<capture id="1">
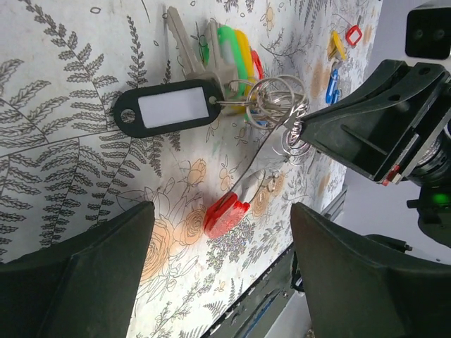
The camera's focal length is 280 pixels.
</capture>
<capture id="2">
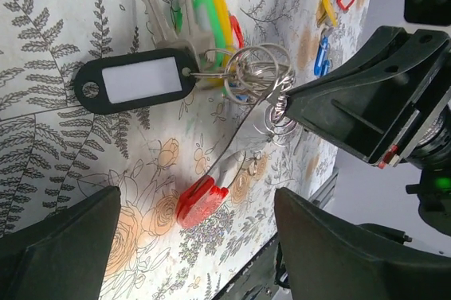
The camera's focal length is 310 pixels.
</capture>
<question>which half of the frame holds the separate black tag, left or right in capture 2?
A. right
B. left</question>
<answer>B</answer>
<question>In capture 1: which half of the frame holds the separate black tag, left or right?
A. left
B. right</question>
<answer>A</answer>
